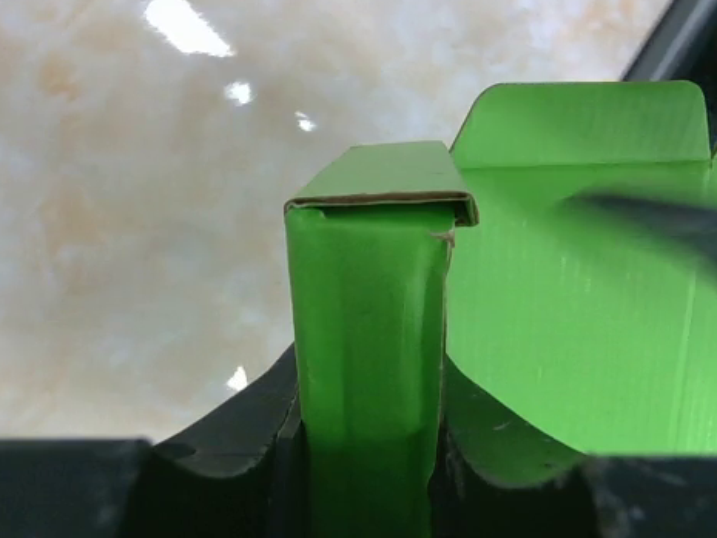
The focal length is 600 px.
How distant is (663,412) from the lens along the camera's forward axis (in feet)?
0.585

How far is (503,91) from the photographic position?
150mm

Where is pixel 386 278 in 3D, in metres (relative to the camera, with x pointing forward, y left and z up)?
(0.078, -0.004, -0.001)

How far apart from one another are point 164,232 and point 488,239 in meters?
0.130

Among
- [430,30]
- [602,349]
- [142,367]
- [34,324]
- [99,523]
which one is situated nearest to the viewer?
[99,523]

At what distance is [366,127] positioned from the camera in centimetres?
26.7

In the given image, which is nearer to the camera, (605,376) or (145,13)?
(605,376)

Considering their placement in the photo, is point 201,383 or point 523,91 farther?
point 201,383

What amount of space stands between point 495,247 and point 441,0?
165 millimetres

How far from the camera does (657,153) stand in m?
0.159

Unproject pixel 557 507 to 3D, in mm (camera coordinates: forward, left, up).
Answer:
(32, -11, -13)

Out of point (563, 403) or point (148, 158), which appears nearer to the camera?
point (563, 403)

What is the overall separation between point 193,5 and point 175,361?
5.42 inches

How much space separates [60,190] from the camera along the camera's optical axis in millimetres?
213

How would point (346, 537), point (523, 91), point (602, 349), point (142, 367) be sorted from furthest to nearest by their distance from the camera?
point (142, 367)
point (602, 349)
point (523, 91)
point (346, 537)

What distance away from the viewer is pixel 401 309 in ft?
0.260

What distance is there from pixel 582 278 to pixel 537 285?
0.013 m

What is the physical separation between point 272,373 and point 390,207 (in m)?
0.044

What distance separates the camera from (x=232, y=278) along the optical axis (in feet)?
0.813

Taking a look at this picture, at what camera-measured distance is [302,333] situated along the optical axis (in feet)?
0.272

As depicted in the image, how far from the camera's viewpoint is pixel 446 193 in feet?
0.258

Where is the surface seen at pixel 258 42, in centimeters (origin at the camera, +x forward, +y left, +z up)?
(23.9, 4.0, 9.0)
